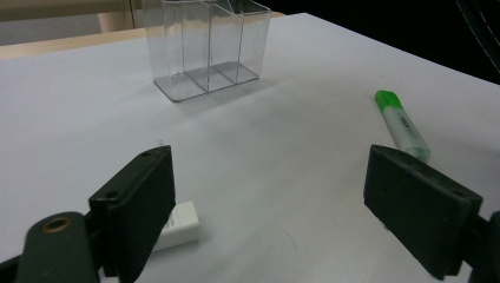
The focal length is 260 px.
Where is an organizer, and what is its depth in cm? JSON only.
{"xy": [206, 33], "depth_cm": 25.0}
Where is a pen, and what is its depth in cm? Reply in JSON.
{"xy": [410, 143], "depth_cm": 25.2}
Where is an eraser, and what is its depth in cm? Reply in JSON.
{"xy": [181, 229], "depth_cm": 15.2}
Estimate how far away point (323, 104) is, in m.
0.315
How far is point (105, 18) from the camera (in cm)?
178.1
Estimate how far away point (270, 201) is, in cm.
19.8
